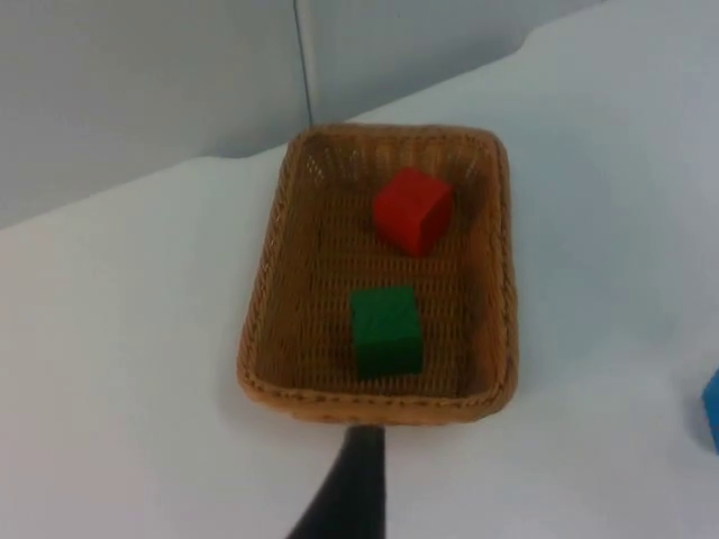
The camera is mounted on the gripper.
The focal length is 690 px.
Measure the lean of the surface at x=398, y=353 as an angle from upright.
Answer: around 2 degrees
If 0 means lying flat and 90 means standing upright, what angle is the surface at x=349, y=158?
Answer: around 74 degrees
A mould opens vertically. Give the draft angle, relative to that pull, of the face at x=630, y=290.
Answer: around 90 degrees
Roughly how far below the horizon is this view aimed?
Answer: around 51 degrees
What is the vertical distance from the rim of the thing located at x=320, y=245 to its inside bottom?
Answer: around 2in
